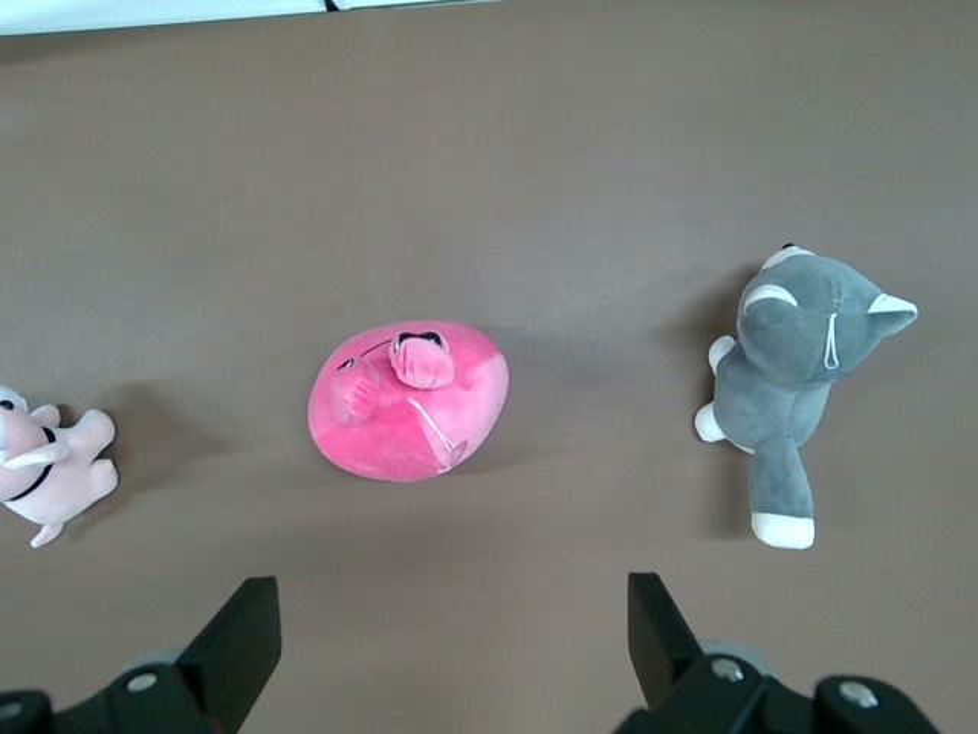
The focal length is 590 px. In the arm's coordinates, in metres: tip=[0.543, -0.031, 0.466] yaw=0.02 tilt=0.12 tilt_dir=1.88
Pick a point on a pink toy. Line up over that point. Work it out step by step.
Pink toy: pixel (408, 396)
Where the gripper would land: (495, 425)
Error right in the image: about -0.066 m
Error up in the image: about 0.039 m
Image right, in the arm's axes = (cos(yaw), sin(yaw)) = (cos(0.02), sin(0.02)) = (1.000, 0.020)
Image up, in the arm's axes = (-sin(yaw), cos(yaw)) = (-0.020, 1.000)
Move = error right * image right + error up * image up = -0.066 * (1.000, 0.020) + 0.039 * (-0.020, 1.000) = (-0.067, 0.038) m
Target = tip + move = (0.543, -0.031) + (-0.067, 0.038) = (0.476, 0.007) m
Distance to move = sqrt((-0.067)^2 + 0.038^2) = 0.077 m
Lined up before the move (within 0.02 m)? 0.077 >= 0.02, so no
